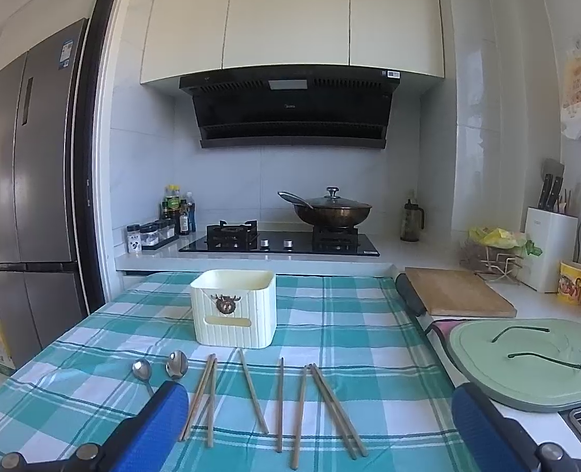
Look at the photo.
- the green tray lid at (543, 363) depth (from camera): 36 cm
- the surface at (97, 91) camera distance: 94 cm
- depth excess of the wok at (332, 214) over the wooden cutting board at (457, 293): 52 cm
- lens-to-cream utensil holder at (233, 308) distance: 59 cm
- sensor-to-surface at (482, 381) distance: 35 cm
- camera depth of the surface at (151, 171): 140 cm
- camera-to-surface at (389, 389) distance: 46 cm
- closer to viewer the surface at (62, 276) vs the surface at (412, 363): The surface at (412, 363)
